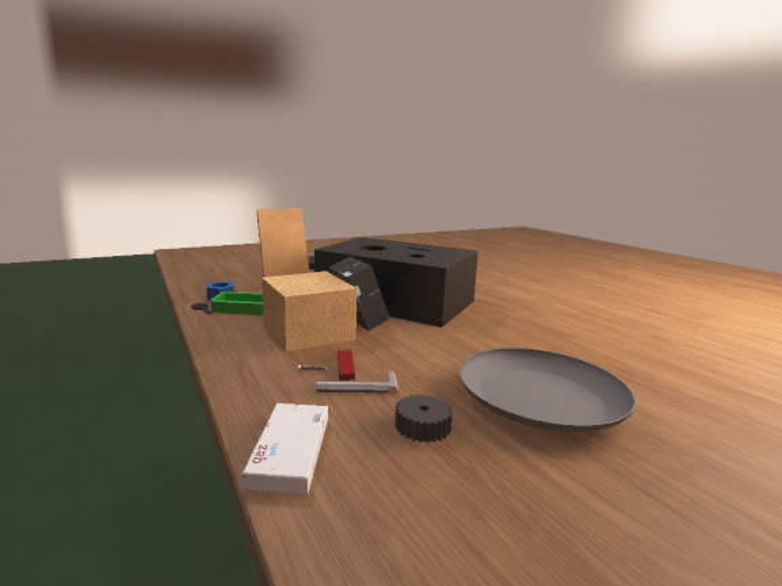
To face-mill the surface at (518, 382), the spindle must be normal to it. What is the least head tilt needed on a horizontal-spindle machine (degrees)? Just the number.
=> 90
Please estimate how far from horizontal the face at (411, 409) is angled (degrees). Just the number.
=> 0
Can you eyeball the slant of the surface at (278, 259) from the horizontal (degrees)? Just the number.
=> 60
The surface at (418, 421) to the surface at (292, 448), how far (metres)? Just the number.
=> 0.096
